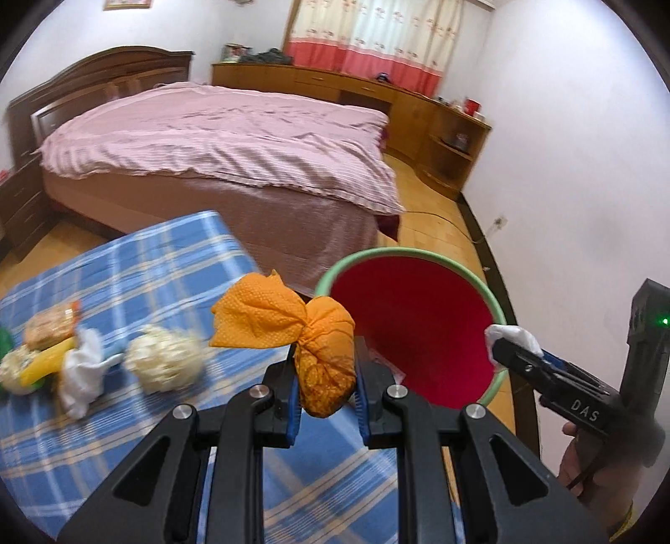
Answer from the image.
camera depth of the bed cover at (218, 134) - 759 millimeters
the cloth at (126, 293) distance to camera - 229 millimeters
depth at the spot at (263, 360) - 223 millimeters
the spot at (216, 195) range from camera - 661 millimeters
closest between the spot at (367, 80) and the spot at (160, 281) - the spot at (160, 281)
